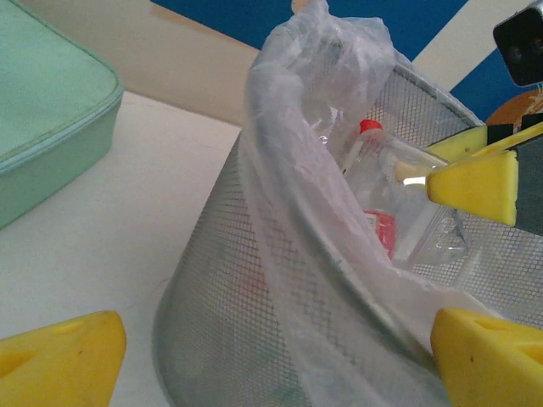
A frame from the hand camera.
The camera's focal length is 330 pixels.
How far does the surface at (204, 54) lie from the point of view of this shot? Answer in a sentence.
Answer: The distance from the camera to the surface at (204, 54) comes out to 50.0 centimetres.
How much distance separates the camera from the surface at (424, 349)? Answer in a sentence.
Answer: Along the camera's viewing axis, the surface at (424, 349) is 9.6 centimetres out.
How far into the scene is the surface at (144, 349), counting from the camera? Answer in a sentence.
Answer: The camera is separated from the surface at (144, 349) by 30.9 centimetres.
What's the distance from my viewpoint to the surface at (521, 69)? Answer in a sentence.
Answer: The surface at (521, 69) is at a depth of 20.2 centimetres.
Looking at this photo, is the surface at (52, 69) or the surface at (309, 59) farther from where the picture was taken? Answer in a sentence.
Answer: Out of the surface at (52, 69) and the surface at (309, 59), the one further from the camera is the surface at (52, 69).
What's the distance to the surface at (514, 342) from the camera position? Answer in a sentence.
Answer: The surface at (514, 342) is at a depth of 7.0 centimetres.
